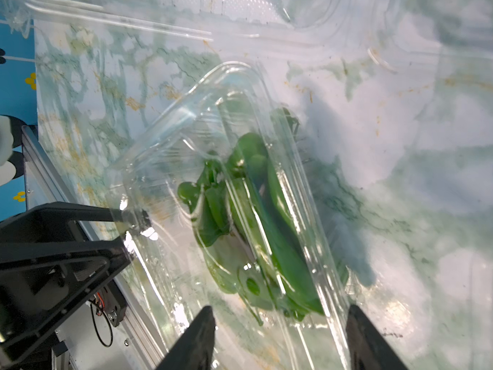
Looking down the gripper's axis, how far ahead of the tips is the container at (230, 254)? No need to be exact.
2 in
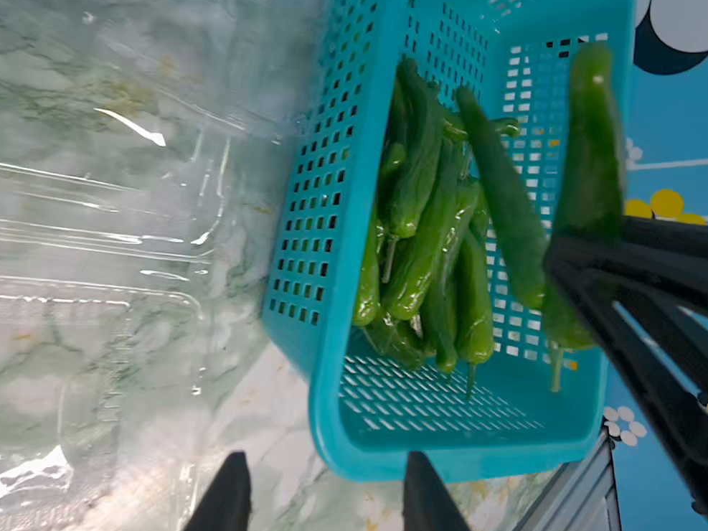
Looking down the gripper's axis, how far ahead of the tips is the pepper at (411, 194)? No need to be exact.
7 in
